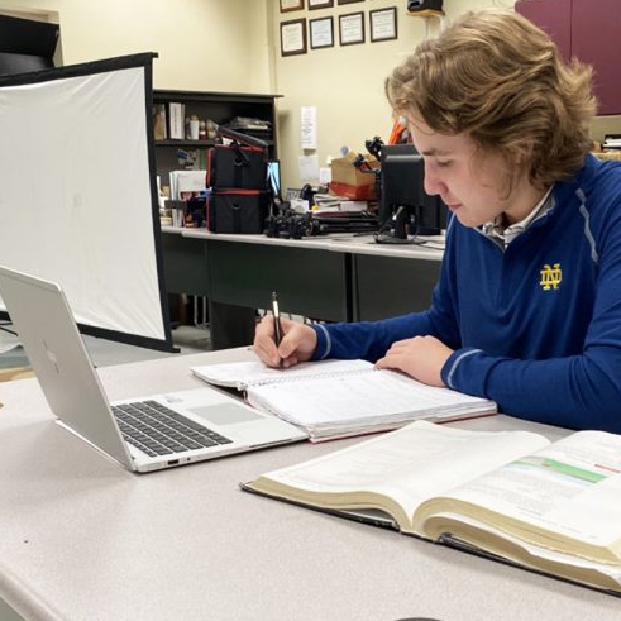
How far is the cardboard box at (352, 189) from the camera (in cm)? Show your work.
Endpoints: (329, 193), (376, 186)
Real size ≈ 23.5 cm
Size in pixels = √((376 - 329)² + (193 - 186)²) = 48 px
Focal length ≈ 860 px
Distance = focal length × real size / size in pixels = 860 × 23.5 / 48 = 421.0 cm
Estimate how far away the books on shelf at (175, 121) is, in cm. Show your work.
Endpoints: (175, 102), (177, 140)
Real size ≈ 30.0 cm
Size in pixels = √((177 - 175)² + (140 - 102)²) = 38 px
Distance = focal length × real size / size in pixels = 860 × 30.0 / 38 = 678.9 cm
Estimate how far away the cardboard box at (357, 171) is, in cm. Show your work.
Endpoints: (330, 166), (379, 166)
Real size ≈ 25.1 cm
Size in pixels = 379 - 330 = 49 px
Distance = focal length × real size / size in pixels = 860 × 25.1 / 49 = 440.5 cm
